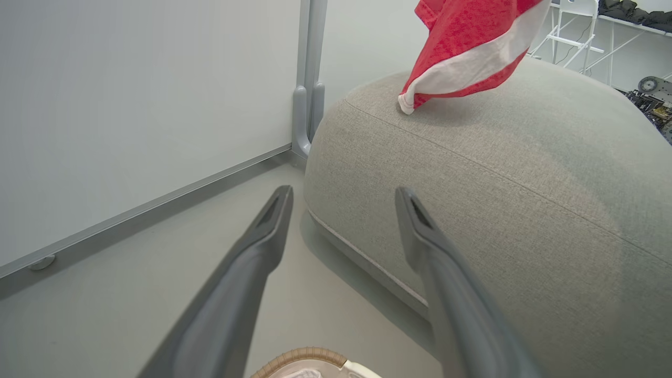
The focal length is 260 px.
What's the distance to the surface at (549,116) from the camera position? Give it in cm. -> Its depth is about 34.1 centimetres.
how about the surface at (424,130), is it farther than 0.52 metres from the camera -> No.
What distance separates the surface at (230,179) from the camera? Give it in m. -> Somewhere near 0.675 metres.
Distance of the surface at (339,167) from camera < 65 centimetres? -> Yes.
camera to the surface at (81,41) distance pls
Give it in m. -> I'd say 0.301 metres.
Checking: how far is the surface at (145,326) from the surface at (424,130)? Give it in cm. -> My estimate is 50.4 centimetres.
